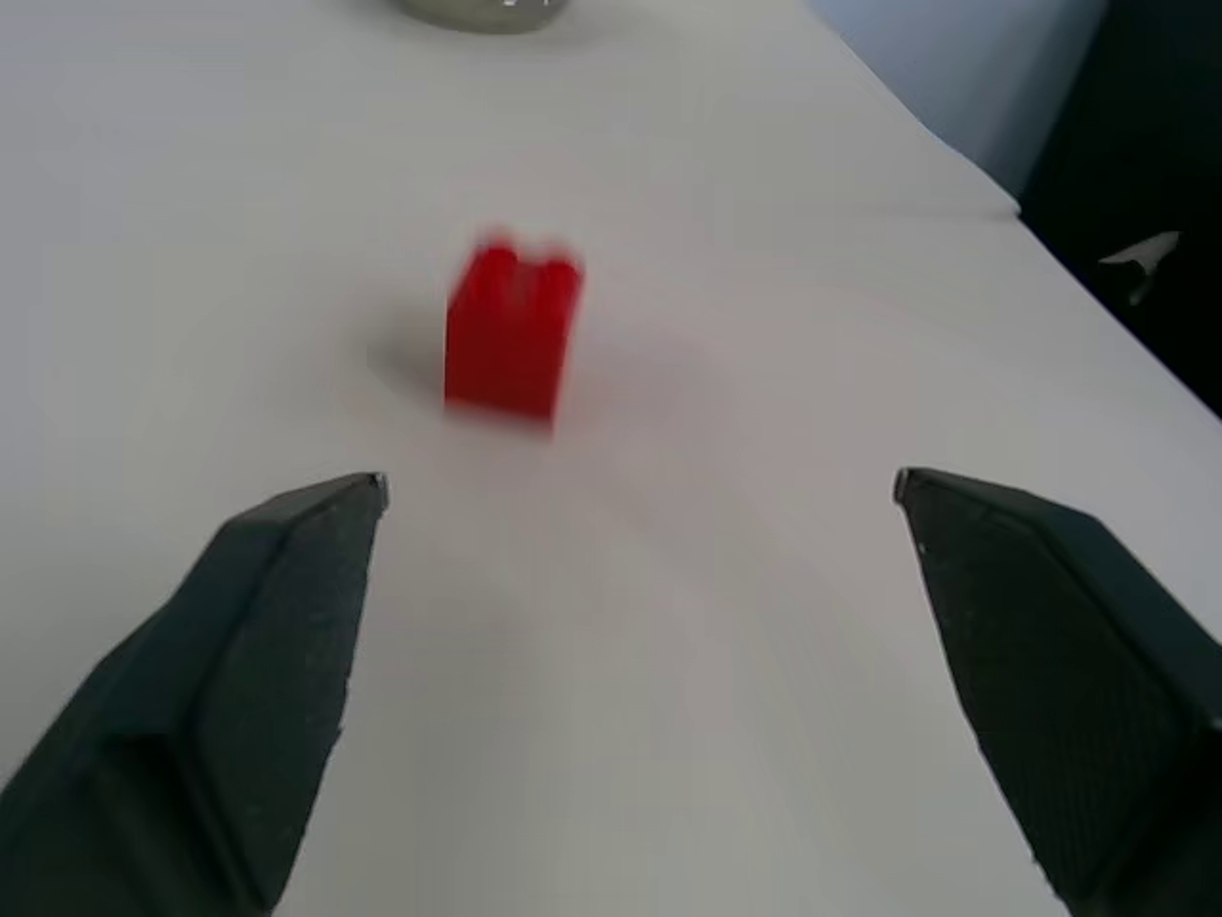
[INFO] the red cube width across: 32mm
